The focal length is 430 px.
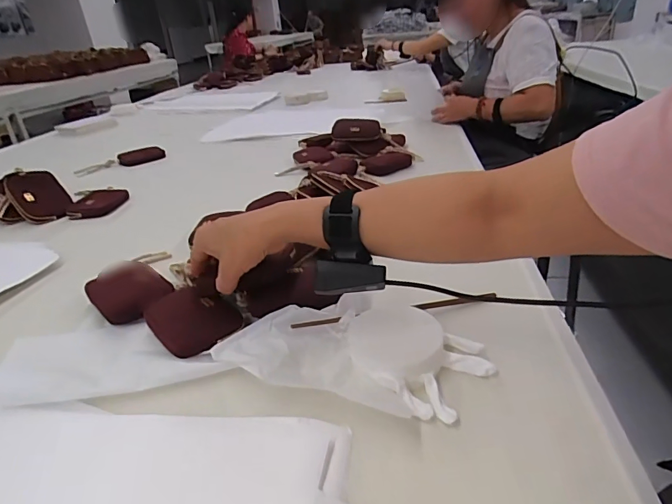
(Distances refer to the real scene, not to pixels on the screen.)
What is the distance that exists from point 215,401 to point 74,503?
12.3cm

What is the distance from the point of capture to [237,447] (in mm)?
365

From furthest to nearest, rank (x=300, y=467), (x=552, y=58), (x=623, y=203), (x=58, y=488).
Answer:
(x=552, y=58)
(x=58, y=488)
(x=300, y=467)
(x=623, y=203)

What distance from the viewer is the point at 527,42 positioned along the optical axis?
1057 millimetres

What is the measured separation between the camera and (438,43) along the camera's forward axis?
233.1cm

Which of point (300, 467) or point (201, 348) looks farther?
point (201, 348)

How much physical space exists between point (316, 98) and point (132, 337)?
1.525 meters

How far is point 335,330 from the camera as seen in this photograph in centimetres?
48.6

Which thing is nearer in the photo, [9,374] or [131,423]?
[131,423]

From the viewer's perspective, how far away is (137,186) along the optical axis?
121.6cm

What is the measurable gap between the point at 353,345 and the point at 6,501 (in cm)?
30.9

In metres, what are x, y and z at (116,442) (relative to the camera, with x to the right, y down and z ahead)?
(-0.187, 0.163, 0.391)

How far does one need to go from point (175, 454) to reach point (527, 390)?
31.3 cm

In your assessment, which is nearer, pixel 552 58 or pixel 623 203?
pixel 623 203

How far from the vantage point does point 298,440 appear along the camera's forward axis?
35.9cm

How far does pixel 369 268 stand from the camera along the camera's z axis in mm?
415

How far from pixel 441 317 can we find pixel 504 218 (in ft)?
0.627

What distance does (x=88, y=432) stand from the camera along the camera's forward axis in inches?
15.76

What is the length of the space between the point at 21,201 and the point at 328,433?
0.819 meters

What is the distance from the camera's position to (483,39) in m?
1.210

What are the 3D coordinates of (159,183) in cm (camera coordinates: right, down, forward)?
(-49.2, -19.3, 124.0)

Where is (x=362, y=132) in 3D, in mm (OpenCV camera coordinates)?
(65, -285, 1018)

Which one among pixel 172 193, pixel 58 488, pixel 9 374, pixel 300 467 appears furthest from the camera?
pixel 172 193
